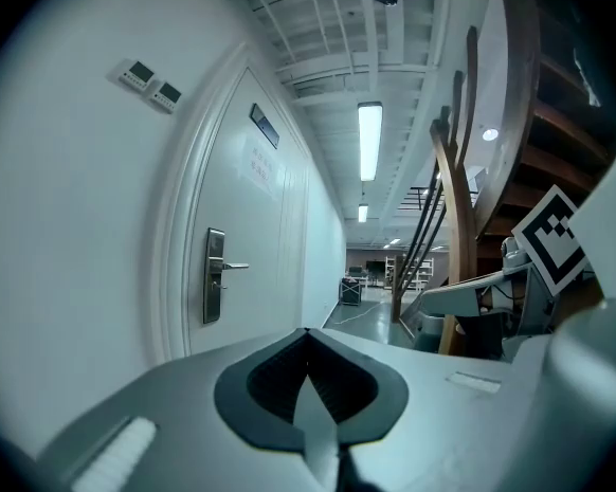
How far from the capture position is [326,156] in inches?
80.35

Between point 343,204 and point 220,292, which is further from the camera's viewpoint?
point 343,204

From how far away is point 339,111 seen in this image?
4.290 ft

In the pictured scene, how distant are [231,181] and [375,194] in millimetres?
3026

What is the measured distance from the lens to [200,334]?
43.1cm

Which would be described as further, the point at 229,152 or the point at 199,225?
the point at 229,152

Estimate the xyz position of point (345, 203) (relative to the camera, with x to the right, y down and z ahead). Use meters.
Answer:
(0.853, -0.969, 3.539)

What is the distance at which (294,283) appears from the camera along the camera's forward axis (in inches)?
45.96

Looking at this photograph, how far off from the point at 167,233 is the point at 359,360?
48.5 centimetres

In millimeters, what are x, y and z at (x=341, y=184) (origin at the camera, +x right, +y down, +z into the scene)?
(608, -1128, 2806)

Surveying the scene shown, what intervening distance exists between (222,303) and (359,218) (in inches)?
134.92

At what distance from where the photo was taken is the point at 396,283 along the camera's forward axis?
253.3 centimetres

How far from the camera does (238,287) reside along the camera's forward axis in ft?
2.045

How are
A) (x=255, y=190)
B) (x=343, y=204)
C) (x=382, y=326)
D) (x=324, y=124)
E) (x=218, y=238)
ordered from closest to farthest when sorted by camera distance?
(x=218, y=238) → (x=255, y=190) → (x=324, y=124) → (x=382, y=326) → (x=343, y=204)

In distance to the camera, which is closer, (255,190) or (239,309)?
(239,309)

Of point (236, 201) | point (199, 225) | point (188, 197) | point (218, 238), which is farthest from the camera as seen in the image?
point (236, 201)

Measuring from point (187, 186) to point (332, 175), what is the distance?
2.470 m

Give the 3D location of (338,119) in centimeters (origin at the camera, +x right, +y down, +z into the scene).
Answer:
(31.1, -131.8, 140.3)

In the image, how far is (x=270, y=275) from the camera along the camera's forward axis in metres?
0.861

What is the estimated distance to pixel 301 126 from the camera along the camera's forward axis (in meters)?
1.245

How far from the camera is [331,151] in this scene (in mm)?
1940

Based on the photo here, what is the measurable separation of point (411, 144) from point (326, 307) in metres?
2.447

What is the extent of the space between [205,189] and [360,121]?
128.4 cm
